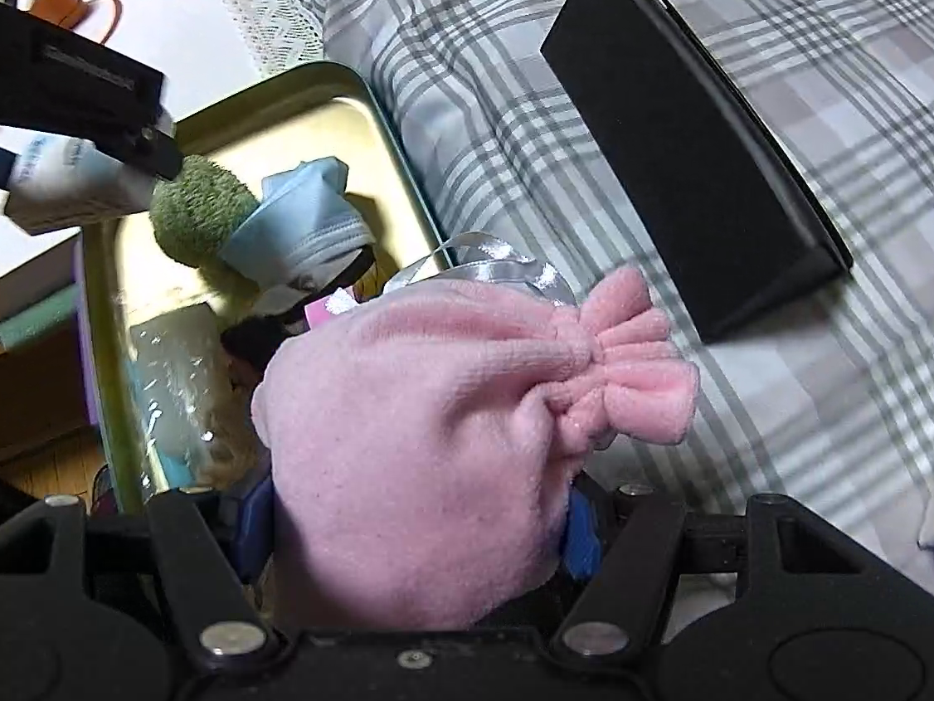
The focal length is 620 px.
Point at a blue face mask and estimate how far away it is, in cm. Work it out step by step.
Position in the image: (303, 233)
Opposite edges: (236, 270), (345, 199)
Apparent span = √((345 - 236)² + (270 - 199)²) = 130 px
True span ≈ 6.6 cm
Distance from the camera = focal length × true span / apparent span = 620 × 6.6 / 130 = 31.5 cm
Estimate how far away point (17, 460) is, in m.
0.66
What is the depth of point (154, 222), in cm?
31.1
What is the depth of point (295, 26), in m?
0.44
